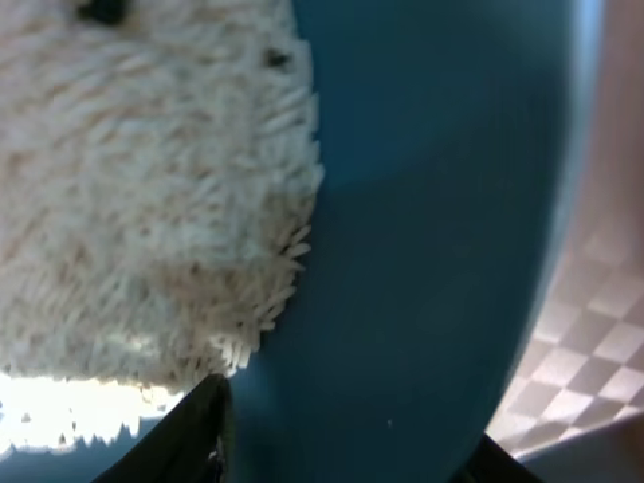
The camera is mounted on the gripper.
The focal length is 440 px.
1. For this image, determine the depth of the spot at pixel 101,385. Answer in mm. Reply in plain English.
From the viewpoint of this photo, the spot at pixel 101,385 is 101 millimetres away.
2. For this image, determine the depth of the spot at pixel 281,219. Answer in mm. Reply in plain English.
From the viewpoint of this photo, the spot at pixel 281,219 is 89 millimetres away.
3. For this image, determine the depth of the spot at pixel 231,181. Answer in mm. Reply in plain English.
From the viewpoint of this photo, the spot at pixel 231,181 is 85 millimetres away.
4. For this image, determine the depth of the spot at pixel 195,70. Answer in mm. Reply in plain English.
From the viewpoint of this photo, the spot at pixel 195,70 is 77 millimetres away.
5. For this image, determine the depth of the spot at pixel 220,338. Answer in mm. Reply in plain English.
From the viewpoint of this photo, the spot at pixel 220,338 is 97 millimetres away.
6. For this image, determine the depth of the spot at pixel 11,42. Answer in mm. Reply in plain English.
From the viewpoint of this photo, the spot at pixel 11,42 is 71 millimetres away.
